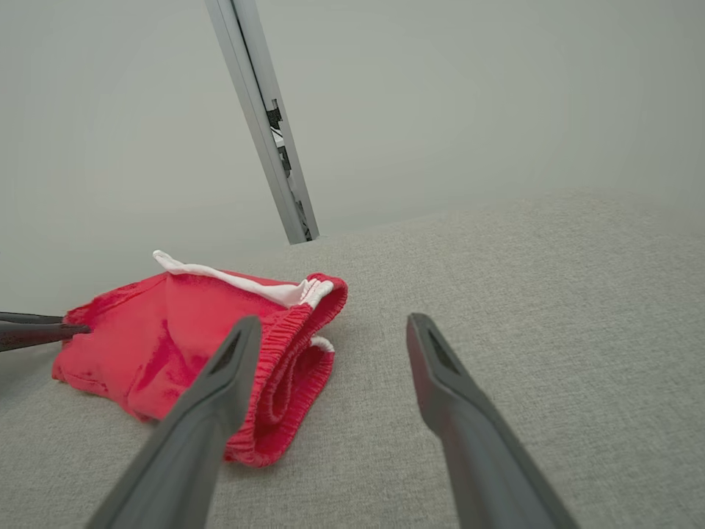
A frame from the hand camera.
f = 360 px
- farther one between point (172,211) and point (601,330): point (172,211)
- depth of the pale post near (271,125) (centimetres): 63.8
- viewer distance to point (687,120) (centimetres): 65.9
